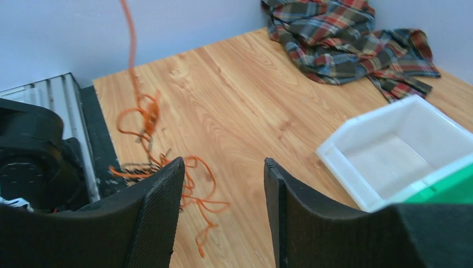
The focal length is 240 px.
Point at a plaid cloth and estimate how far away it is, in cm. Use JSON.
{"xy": [340, 52], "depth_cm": 54.4}
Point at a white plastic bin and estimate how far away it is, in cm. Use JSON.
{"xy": [399, 146], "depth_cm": 40.4}
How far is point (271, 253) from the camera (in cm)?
30.1
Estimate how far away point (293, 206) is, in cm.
8.1
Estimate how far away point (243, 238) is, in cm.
31.4
